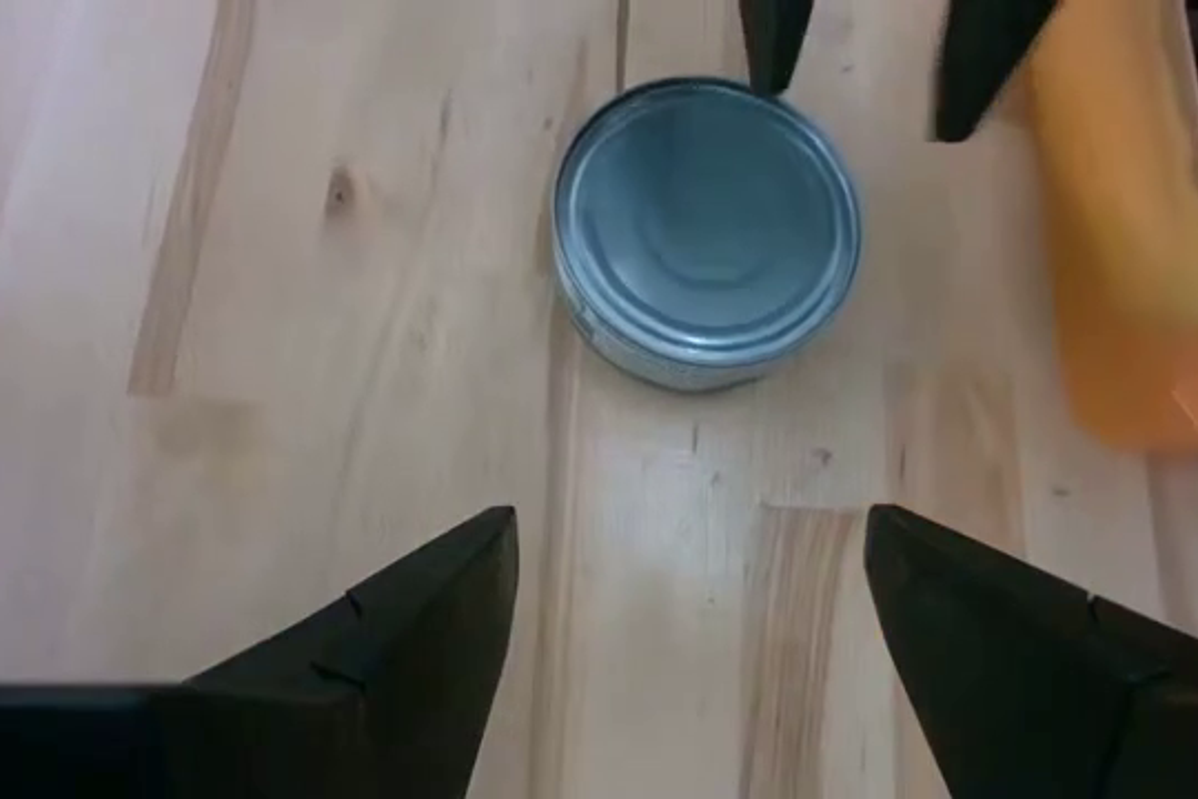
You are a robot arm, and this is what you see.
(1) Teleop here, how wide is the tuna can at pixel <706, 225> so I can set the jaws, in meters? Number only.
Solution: 0.083
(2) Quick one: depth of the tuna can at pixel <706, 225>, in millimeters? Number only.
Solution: 192
